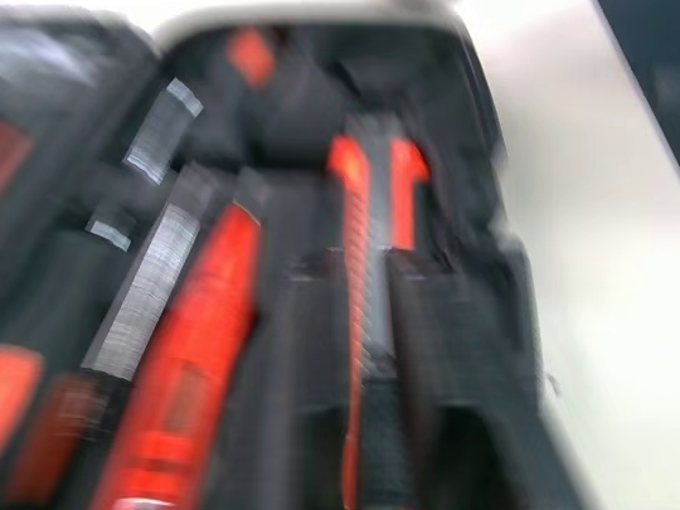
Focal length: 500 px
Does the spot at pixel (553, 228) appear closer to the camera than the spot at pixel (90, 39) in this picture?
yes
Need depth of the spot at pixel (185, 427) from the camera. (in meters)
Looks like 0.114 meters.
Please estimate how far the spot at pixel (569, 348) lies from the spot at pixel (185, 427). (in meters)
My estimate is 0.105 meters.
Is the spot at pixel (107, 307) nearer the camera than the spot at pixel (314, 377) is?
no
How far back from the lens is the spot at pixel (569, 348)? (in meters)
0.144 meters.
